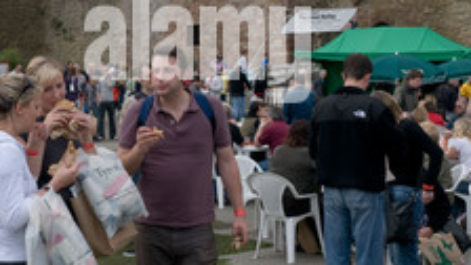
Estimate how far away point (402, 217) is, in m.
6.234
